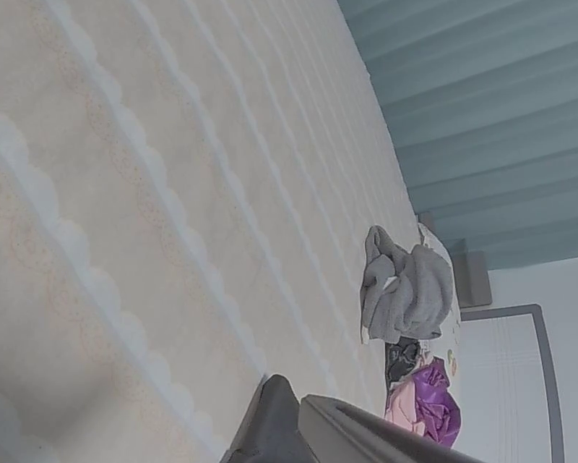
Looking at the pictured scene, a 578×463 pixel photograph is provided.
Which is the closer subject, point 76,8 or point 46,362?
point 46,362

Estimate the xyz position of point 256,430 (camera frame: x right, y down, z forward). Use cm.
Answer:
(-1.4, 13.6, 24.7)

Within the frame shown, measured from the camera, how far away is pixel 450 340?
42.90 inches

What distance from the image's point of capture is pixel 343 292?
0.499 m

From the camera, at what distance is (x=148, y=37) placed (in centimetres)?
22.6

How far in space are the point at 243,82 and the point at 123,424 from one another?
301mm

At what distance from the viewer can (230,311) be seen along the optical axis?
259mm

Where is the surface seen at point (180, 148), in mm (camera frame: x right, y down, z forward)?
(-68, -54, 236)

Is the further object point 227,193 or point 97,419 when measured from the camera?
point 227,193

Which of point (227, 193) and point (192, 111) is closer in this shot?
point (192, 111)

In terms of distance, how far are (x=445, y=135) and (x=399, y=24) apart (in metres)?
0.477

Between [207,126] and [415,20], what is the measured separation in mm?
1443

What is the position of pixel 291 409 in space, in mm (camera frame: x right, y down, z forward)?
(9, 137, 290)

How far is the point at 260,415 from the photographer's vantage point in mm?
256

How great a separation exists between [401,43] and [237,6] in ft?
4.194

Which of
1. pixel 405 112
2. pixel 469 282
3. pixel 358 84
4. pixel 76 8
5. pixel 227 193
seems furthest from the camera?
pixel 469 282

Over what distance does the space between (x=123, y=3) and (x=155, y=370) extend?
0.232 m

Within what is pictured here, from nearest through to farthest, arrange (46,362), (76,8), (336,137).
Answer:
1. (46,362)
2. (76,8)
3. (336,137)

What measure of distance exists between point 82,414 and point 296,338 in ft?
0.761

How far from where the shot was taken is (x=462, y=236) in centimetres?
187.8

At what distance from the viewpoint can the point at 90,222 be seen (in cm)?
16.1

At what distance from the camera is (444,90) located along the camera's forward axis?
4.944 ft

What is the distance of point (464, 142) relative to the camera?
63.04 inches
